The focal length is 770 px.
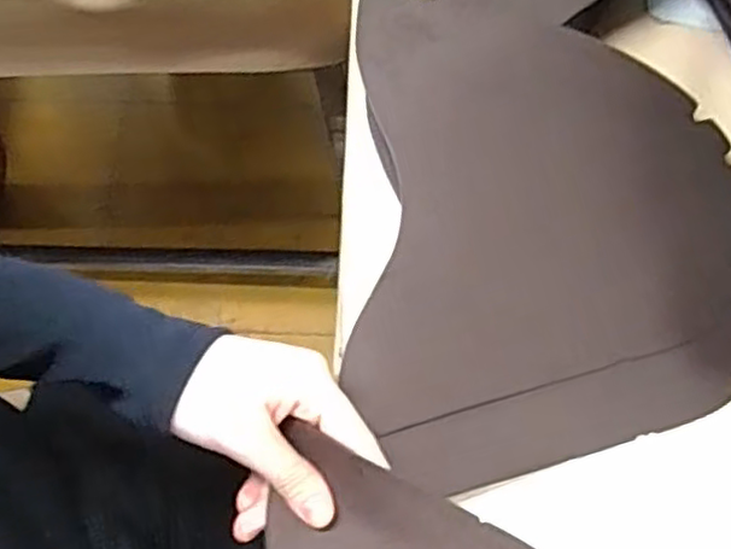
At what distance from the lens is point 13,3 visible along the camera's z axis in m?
0.548

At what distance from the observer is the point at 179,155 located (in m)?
1.239

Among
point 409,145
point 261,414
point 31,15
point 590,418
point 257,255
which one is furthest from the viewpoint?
point 257,255

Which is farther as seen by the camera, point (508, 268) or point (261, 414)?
point (508, 268)

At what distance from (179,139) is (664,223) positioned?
974 millimetres

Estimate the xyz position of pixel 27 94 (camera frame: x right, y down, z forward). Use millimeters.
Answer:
(-549, -292, 1268)

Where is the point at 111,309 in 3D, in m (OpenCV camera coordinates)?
(-0.115, 0.016, 0.349)

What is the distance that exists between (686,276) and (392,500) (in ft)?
0.637

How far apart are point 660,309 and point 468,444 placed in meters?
0.122

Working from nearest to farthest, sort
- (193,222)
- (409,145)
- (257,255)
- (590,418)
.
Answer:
(590,418)
(409,145)
(257,255)
(193,222)

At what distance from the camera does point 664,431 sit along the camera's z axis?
1.245 ft

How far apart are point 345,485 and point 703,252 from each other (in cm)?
22.3

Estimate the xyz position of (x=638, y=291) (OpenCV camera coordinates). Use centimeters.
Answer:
(14.2, 0.9, 40.0)

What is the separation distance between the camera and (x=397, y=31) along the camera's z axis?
434mm

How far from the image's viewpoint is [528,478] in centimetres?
37.2

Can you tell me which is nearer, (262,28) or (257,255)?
(262,28)

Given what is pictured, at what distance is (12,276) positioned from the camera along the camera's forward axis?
357 millimetres

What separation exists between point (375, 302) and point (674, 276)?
15.6 centimetres

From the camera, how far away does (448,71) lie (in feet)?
1.388

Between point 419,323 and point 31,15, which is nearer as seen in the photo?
point 419,323

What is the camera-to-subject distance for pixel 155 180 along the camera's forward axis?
48.39 inches

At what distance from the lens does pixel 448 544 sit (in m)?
0.333

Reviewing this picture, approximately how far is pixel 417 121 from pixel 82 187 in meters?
0.927
